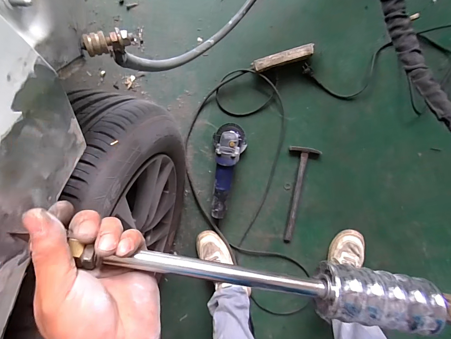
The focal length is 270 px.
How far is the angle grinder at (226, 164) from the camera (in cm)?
81.7
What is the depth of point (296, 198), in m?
0.83
